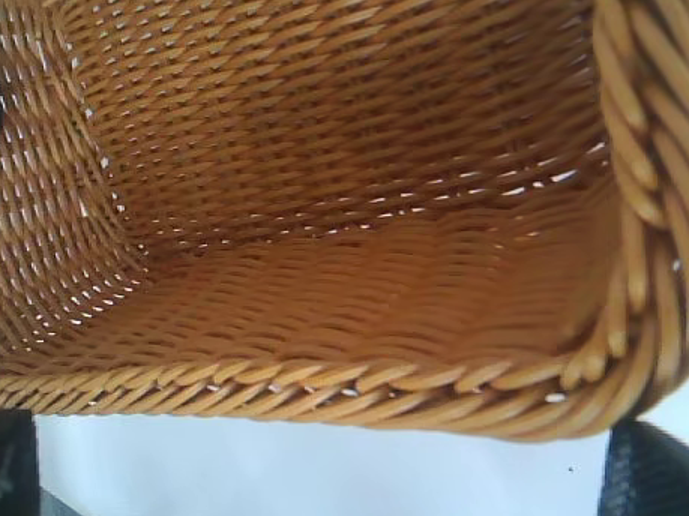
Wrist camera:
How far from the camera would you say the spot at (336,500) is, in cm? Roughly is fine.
34 cm
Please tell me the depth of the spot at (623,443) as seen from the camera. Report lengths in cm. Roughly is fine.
12 cm
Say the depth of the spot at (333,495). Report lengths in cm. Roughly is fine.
34 cm
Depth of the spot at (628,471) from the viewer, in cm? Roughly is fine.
11 cm
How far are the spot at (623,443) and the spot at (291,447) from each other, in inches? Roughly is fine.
10 in
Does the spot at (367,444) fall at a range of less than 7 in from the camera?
No
